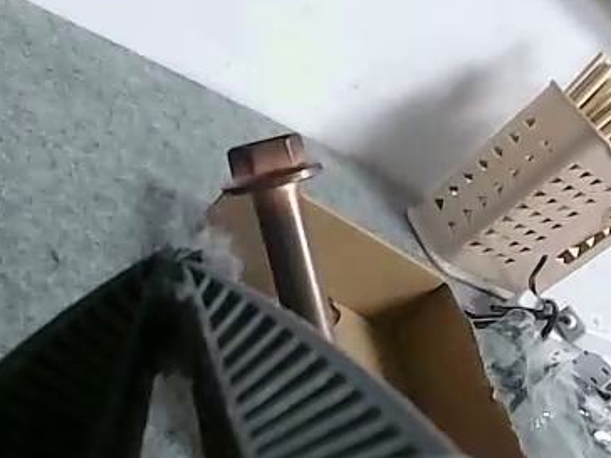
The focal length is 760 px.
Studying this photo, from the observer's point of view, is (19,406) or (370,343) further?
(370,343)

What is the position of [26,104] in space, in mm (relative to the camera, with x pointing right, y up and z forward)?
(-141, 62, 366)

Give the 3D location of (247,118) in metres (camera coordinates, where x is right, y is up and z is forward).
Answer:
(-0.043, 0.082, 0.556)

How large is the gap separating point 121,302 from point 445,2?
515 millimetres

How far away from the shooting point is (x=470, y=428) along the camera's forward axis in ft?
1.33

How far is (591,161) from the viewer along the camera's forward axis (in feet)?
1.95

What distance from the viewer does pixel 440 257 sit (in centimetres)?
65.2

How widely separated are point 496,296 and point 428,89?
0.620 feet

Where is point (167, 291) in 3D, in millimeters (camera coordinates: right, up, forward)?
(-22, -10, 117)

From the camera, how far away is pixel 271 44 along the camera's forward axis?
541 millimetres

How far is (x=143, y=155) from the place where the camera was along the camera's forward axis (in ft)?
1.36

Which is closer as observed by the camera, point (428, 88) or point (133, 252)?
point (133, 252)

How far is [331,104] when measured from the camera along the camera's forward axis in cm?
61.2

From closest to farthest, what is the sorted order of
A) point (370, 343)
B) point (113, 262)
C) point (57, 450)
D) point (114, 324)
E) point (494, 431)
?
point (57, 450) < point (114, 324) < point (113, 262) < point (494, 431) < point (370, 343)

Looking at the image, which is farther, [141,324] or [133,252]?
[133,252]

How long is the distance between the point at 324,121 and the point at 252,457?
1.799 feet

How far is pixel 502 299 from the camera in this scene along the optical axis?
693 millimetres

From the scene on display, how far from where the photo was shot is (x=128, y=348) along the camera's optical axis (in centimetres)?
10.7

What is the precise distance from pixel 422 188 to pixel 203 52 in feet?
0.97

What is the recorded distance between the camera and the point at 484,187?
0.64 meters

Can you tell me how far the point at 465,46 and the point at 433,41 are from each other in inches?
1.30

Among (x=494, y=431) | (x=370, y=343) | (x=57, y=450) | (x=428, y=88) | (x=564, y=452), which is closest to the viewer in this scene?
(x=57, y=450)

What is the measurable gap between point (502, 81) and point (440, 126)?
64 mm
